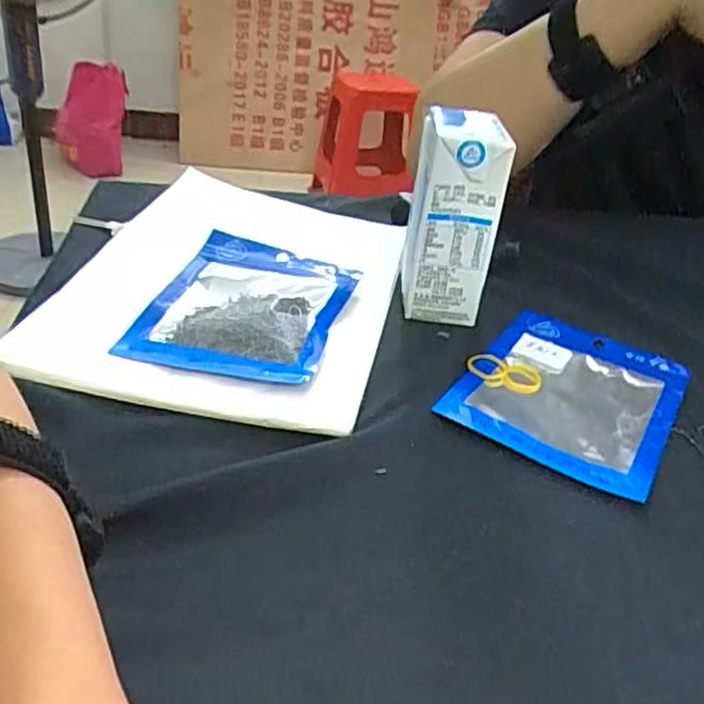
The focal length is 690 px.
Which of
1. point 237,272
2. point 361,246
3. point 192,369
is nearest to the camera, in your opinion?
point 192,369

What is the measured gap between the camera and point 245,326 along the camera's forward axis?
0.347 metres

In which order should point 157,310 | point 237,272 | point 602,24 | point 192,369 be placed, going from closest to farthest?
1. point 192,369
2. point 157,310
3. point 237,272
4. point 602,24

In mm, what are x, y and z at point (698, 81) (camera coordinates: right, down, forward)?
(210, -164, 420)

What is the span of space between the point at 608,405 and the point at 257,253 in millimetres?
216

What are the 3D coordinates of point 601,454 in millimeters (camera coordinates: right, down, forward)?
(112, 46, 312)

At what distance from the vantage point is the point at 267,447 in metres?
0.284

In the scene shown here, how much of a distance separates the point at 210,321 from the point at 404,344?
10.3 centimetres

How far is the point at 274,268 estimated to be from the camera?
1.363ft

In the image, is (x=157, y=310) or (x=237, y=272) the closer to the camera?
(x=157, y=310)

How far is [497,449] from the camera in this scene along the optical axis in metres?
0.304

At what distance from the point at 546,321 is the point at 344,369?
13.0 cm

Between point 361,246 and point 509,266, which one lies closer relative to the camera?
point 509,266

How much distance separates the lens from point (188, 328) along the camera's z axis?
0.353 metres

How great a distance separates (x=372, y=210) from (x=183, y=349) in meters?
0.241

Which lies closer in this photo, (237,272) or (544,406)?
(544,406)

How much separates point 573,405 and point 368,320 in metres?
0.139

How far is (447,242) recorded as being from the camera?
1.220ft

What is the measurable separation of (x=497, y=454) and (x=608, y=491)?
4.8cm

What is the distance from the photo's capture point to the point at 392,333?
1.253ft

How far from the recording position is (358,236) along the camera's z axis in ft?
1.780

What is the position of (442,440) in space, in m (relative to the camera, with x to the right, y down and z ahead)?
(0.040, 0.039, 0.304)

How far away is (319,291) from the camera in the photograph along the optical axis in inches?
15.32
